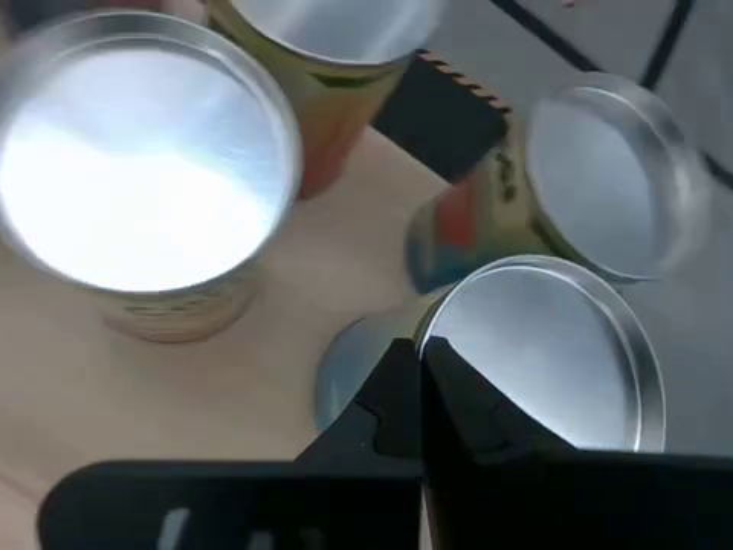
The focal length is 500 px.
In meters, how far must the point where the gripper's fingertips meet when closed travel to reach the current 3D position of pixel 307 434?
0.25

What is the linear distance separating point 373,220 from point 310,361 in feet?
0.40

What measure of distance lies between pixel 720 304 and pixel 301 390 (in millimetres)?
1682

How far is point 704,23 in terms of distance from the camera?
1.93 m

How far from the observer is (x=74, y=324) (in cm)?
31.5

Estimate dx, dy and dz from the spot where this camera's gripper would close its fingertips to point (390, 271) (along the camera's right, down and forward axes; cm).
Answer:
(0.9, -2.2, 27.7)

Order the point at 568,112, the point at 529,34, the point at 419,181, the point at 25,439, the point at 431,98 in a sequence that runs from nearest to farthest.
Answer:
1. the point at 568,112
2. the point at 25,439
3. the point at 419,181
4. the point at 431,98
5. the point at 529,34

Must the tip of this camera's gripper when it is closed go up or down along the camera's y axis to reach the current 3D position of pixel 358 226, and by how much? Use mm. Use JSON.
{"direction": "up", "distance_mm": 57}

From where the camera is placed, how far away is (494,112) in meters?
1.49

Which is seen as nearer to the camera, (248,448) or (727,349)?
(248,448)

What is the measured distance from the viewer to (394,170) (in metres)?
0.41

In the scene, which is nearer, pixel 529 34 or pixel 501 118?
pixel 501 118

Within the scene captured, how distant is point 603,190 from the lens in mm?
152

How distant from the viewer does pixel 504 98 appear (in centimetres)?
153.6

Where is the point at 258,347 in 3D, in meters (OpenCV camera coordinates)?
(-0.075, 0.051, 0.344)

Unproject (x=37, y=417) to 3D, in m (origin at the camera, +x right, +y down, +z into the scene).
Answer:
(-0.201, 0.087, 0.296)

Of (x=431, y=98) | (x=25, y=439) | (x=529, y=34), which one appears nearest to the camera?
(x=25, y=439)

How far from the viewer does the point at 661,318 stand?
148.1 centimetres

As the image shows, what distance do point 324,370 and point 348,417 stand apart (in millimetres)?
283

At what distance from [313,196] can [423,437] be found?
30.1cm

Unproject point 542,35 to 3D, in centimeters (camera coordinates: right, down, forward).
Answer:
(59.0, -80.0, 165.5)

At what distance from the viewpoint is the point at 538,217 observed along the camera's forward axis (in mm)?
148

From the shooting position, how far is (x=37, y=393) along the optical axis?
0.980 ft

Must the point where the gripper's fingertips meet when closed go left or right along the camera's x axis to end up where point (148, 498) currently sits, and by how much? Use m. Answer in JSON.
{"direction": "left", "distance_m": 0.025}

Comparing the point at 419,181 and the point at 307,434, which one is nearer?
the point at 307,434

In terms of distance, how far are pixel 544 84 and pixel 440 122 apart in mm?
447

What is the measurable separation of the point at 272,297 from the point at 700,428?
1539mm
